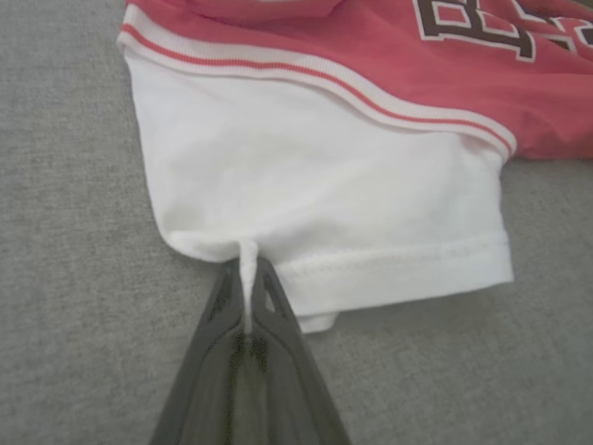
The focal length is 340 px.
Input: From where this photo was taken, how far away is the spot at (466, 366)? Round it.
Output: about 11 centimeters
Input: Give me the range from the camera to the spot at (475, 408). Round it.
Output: about 11 centimeters
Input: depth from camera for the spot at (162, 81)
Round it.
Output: about 12 centimeters
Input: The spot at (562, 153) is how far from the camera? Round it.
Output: about 17 centimeters
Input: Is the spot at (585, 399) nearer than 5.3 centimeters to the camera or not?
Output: no
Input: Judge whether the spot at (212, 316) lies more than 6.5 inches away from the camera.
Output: no
